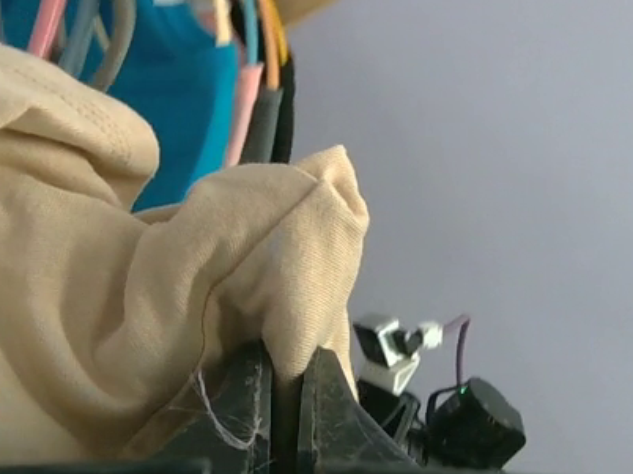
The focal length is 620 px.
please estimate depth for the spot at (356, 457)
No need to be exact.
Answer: 77 mm.
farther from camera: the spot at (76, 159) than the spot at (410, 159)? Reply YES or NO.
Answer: NO.
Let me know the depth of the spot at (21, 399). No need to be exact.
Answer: 124 mm.
